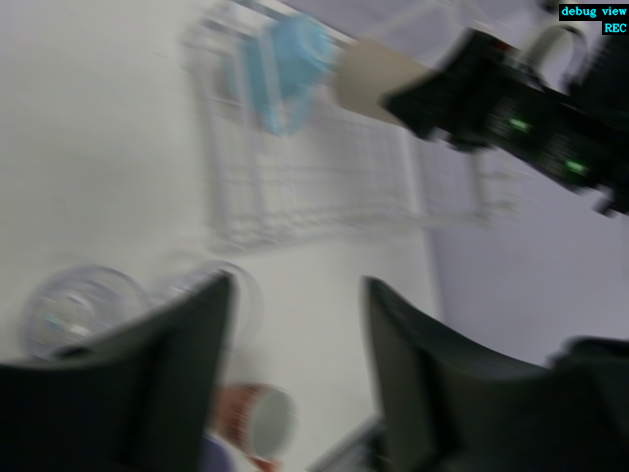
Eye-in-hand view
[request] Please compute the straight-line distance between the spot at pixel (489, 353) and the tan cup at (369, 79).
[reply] 397 mm
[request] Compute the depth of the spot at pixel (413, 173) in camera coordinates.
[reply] 868 mm
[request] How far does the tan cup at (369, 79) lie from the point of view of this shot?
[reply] 423 mm
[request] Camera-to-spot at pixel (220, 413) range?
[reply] 392 mm
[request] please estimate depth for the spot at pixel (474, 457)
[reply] 57 mm
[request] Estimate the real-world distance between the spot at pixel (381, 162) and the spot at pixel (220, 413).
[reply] 553 mm
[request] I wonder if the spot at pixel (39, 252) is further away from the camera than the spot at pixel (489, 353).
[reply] yes
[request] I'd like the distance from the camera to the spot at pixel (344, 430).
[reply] 594 mm
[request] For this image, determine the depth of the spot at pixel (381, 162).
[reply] 770 mm
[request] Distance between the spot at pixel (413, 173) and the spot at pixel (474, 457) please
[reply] 854 mm
